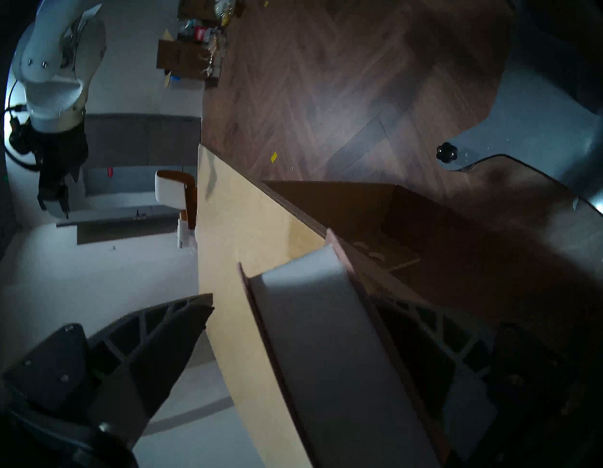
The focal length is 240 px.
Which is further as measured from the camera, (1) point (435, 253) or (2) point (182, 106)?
(2) point (182, 106)

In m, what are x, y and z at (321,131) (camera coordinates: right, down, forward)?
(0.112, -0.563, 1.252)

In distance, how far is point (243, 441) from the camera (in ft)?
3.54

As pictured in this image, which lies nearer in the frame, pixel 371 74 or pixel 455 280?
pixel 455 280

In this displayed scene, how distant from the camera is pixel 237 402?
543 millimetres

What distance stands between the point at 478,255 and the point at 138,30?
4098mm

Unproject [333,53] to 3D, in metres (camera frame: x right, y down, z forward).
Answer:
(0.168, -0.931, 1.104)

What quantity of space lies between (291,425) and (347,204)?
2.144 feet

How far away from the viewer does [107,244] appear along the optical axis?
2.68 meters

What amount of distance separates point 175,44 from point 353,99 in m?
2.40

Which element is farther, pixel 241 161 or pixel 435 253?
pixel 241 161

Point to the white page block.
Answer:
[325,328]

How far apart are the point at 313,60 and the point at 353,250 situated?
1439 millimetres

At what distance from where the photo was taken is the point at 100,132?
266.0 cm

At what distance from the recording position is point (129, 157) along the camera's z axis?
3.04 m

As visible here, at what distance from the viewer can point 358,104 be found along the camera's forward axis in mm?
1034

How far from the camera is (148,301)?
180.1cm

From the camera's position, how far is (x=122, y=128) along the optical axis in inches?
110.44
